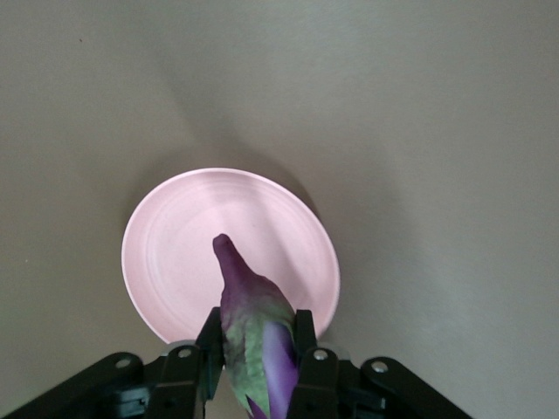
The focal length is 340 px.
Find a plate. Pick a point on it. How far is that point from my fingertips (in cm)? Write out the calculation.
Where the fingertips would meet: at (261, 341), depth ≈ 16.4 cm
Plate: at (173, 279), depth ≈ 32.8 cm
Forward = object depth − fingertip depth = 32.8 − 16.4 = 16.4 cm
Right of the fingertips ≈ -9.5 cm
Down from the fingertips ≈ 0.2 cm
Distance = √(forward² + right² + down²) = √(16.4² + (-9.5)² + 0.2²) = 19.0 cm
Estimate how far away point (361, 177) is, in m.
0.287
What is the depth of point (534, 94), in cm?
25.4
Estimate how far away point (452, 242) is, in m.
0.294
